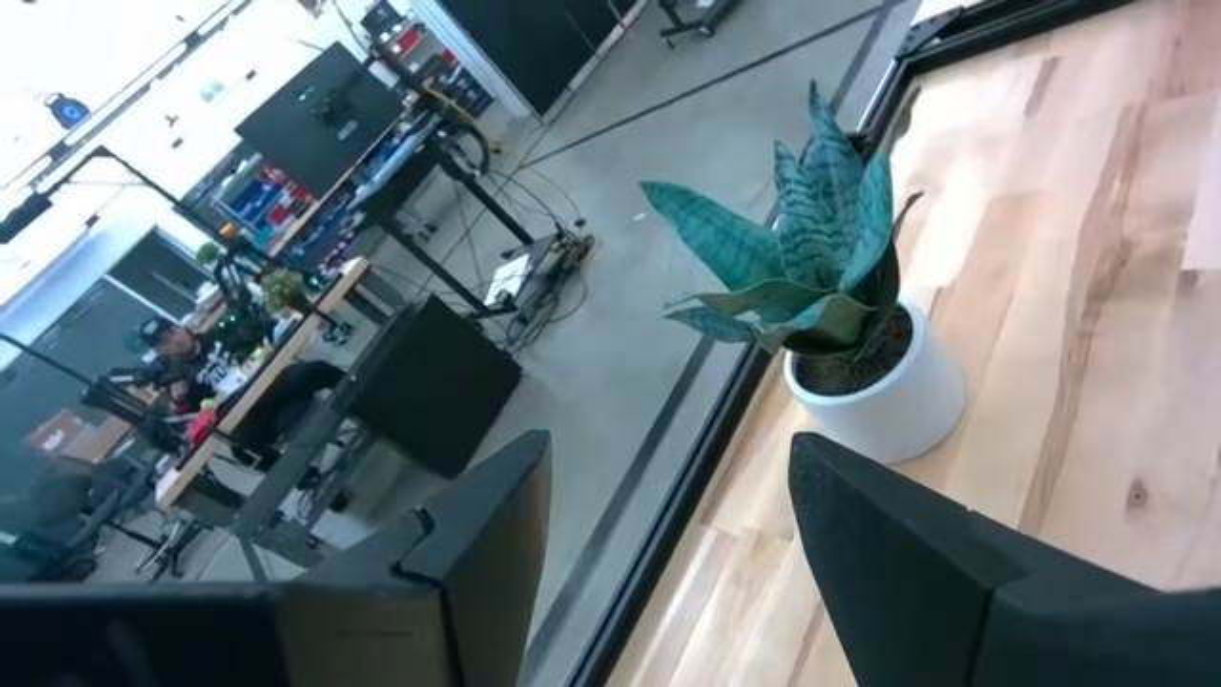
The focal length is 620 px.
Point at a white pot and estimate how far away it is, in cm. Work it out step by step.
Position in the image: (888, 420)
Endpoints: (816, 420), (950, 360)
Span in the image = sqrt((950 - 816)^2 + (420 - 360)^2) = 147 px
Physical span: about 9.3 cm
Depth = focal length * physical span / span in the image = 620 * 9.3 / 147 = 39.2 cm
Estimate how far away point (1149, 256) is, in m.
0.391
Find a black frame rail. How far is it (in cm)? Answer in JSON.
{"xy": [964, 31], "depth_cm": 69.4}
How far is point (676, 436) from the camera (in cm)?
185.0
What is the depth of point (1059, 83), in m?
0.541
